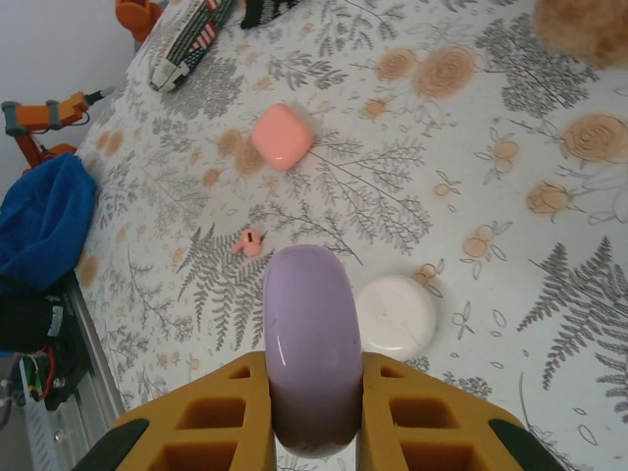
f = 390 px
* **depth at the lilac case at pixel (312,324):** 7.6 centimeters
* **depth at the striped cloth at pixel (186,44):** 44.2 centimeters
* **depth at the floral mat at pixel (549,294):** 19.3 centimeters
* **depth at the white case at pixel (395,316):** 21.1 centimeters
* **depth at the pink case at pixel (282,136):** 30.8 centimeters
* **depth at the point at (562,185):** 20.4 centimeters
